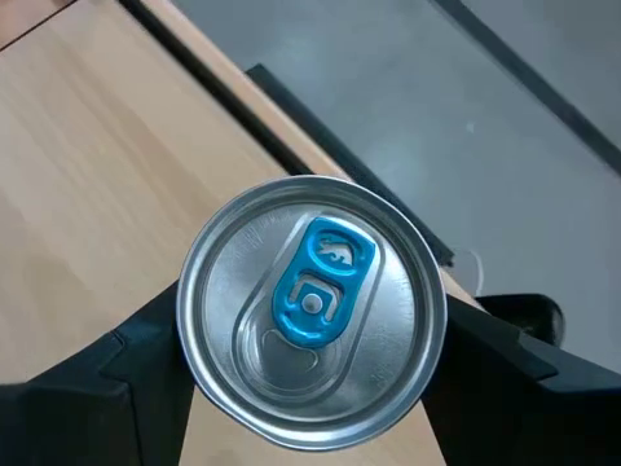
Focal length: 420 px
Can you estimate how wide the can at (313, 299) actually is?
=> I'd estimate 5.0 cm.
